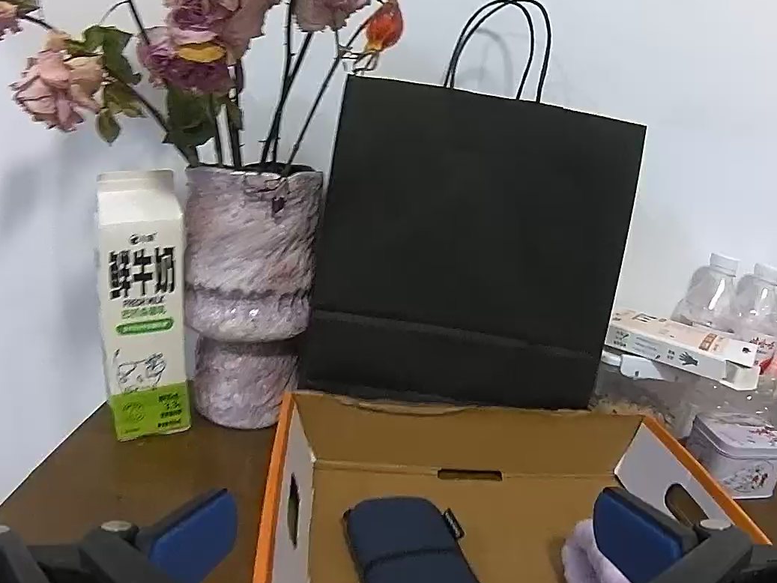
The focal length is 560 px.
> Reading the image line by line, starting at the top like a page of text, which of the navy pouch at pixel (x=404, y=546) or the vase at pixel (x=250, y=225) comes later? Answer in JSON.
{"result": "the navy pouch"}
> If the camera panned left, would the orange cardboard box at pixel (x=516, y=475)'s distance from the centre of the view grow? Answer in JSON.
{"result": "yes"}
